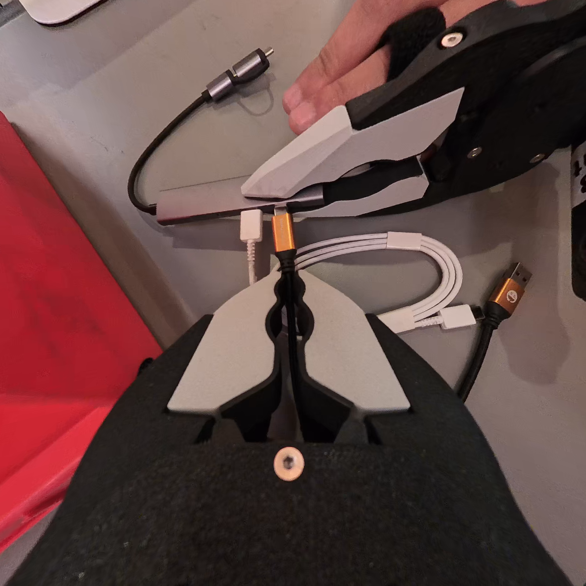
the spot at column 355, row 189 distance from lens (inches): 5.4
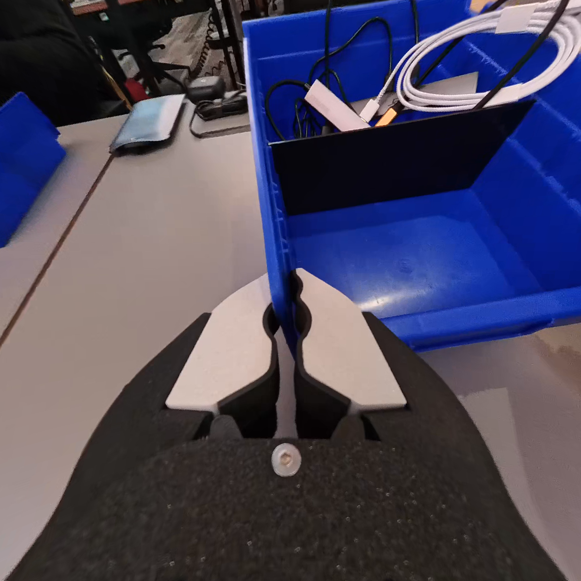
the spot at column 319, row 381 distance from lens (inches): 2.7
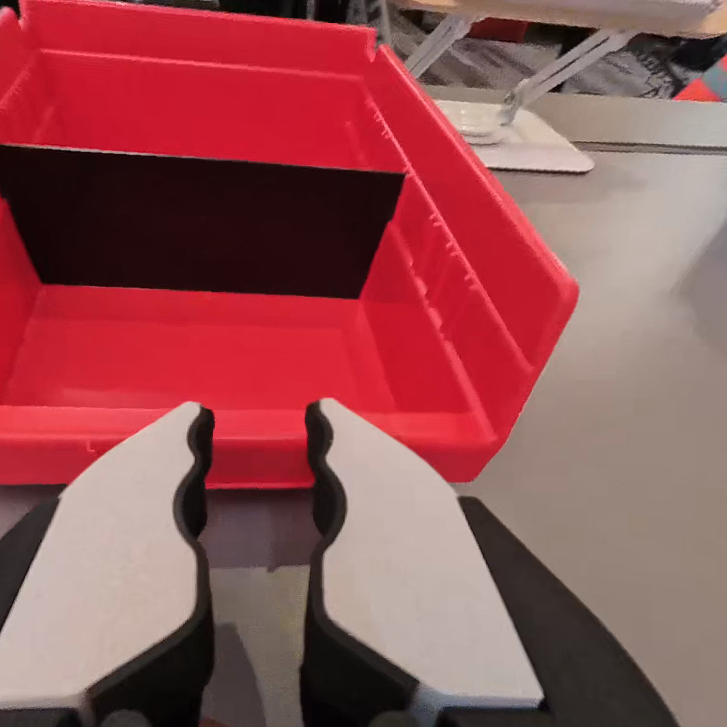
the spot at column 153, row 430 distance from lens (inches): 4.1
